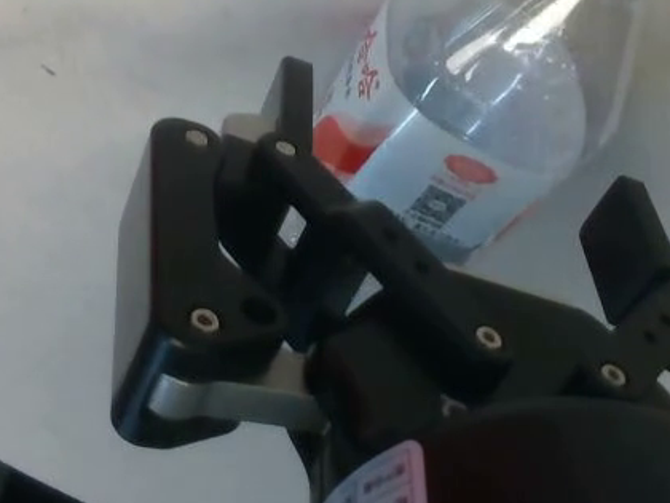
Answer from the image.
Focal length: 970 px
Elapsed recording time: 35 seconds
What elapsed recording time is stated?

The stated elapsed recording time is 35 seconds.

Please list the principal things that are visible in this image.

The image shows a black mechanical gripper and a clear plastic bottle on a pale surface.

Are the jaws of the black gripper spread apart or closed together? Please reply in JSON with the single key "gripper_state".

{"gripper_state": "spread apart"}

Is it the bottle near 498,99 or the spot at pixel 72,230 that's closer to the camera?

the bottle near 498,99

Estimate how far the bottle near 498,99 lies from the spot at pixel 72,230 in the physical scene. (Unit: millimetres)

216 millimeters

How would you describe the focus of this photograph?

Slightly soft and blurry

